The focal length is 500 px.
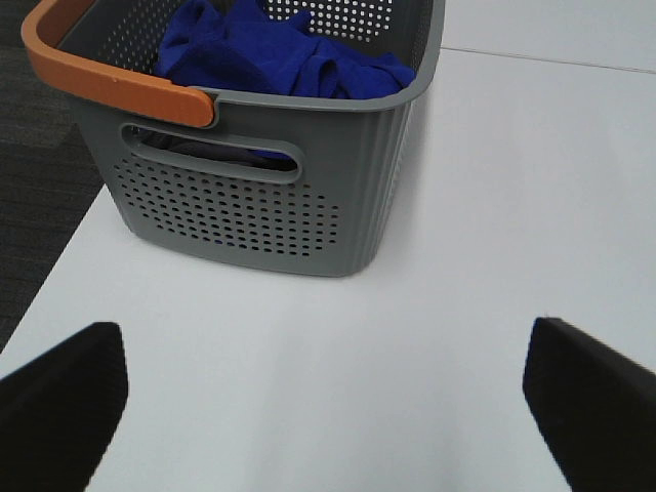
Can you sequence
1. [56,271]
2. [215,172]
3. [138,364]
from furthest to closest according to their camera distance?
[56,271] → [138,364] → [215,172]

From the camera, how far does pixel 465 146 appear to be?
55.6 centimetres

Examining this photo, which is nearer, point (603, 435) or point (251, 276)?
point (603, 435)

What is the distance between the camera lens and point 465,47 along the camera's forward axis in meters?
0.69

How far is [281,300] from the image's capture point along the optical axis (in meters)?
0.42

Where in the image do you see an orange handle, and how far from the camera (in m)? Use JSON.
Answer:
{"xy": [104, 86], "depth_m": 0.294}

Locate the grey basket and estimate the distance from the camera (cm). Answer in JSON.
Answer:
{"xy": [257, 205], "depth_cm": 36.1}

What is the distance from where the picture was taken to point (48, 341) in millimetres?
387

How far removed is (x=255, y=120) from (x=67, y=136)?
1493mm

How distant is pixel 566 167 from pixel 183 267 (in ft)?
1.32

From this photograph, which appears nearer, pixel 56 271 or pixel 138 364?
pixel 138 364

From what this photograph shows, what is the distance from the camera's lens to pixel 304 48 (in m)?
0.48

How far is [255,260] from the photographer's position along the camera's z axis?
420mm

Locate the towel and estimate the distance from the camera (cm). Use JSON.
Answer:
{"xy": [278, 52], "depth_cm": 48.9}

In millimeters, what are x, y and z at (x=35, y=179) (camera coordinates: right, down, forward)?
(-822, -124, 1445)

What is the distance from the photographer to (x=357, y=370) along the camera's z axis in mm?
381

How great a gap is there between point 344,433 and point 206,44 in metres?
0.31

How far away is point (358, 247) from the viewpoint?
40.1 centimetres

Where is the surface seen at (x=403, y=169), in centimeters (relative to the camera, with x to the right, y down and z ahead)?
(8.1, -5.6, 52.7)

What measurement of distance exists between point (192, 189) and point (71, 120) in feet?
4.83
